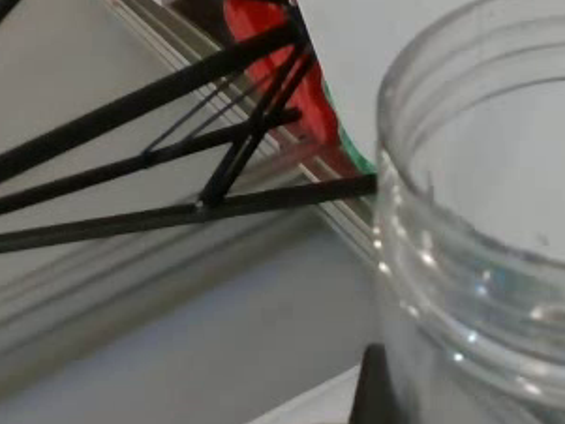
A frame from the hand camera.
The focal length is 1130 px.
Does pixel (x=400, y=29) appear closer to the camera than pixel (x=100, y=173) in this picture? Write 1 for yes and 0 for no.
1
I'd like the distance from the camera to pixel (x=102, y=75).
about 182.7 centimetres
Along the viewing direction, how far away is pixel (x=175, y=383)?
about 102.2 centimetres
Measured from the camera, is pixel (x=141, y=66) farther than pixel (x=271, y=248)? Write 1 for yes and 0 for no.
1
